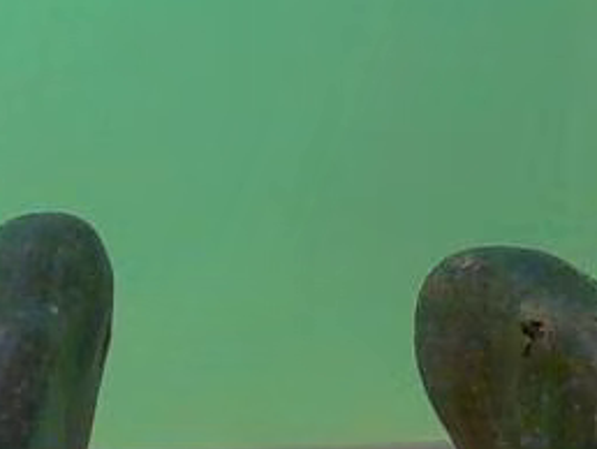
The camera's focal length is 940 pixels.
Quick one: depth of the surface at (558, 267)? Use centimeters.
9.0

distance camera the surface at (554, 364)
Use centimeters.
7.8

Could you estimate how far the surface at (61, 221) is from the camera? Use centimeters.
9.6

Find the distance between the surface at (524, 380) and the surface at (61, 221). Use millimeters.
48

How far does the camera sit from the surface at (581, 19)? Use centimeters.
37.5

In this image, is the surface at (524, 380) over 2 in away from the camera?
Yes

